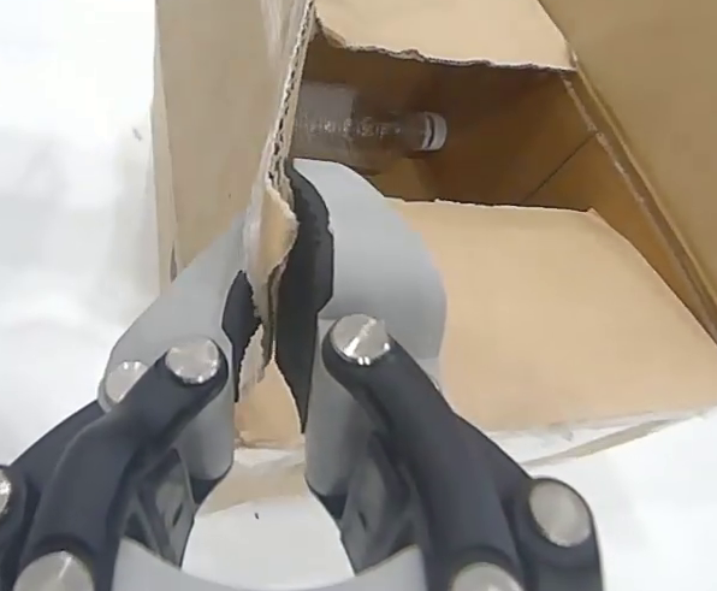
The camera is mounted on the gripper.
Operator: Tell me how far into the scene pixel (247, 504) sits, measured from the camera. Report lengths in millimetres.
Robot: 338
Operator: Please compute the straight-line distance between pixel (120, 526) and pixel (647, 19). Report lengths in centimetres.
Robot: 34.3
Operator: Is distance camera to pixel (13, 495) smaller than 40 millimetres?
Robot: No
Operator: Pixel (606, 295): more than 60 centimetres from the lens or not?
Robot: No
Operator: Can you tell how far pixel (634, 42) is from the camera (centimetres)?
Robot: 30.6
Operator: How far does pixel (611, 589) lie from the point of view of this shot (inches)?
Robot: 15.7
